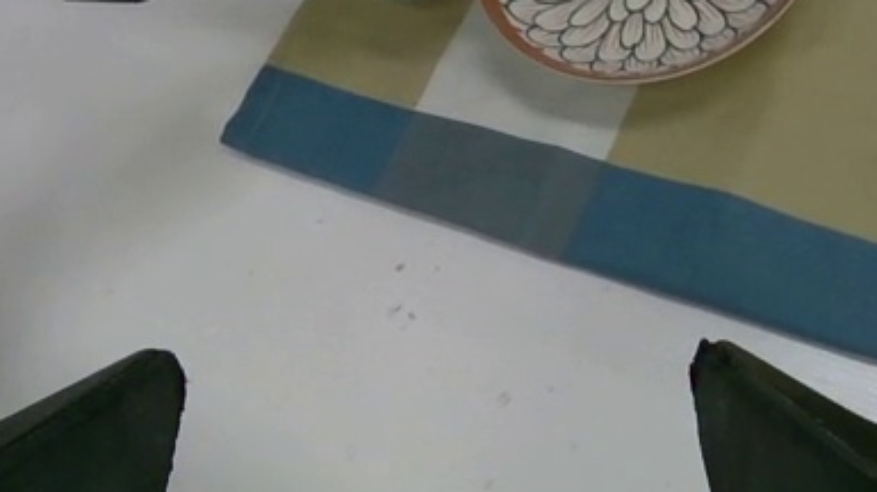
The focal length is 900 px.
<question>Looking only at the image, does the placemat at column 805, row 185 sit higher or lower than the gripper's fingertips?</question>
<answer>higher</answer>
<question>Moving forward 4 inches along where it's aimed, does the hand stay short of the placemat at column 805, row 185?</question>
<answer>yes</answer>
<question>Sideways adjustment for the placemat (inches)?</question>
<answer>7.3 right</answer>
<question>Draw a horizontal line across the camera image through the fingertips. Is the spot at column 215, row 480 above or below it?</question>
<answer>below</answer>
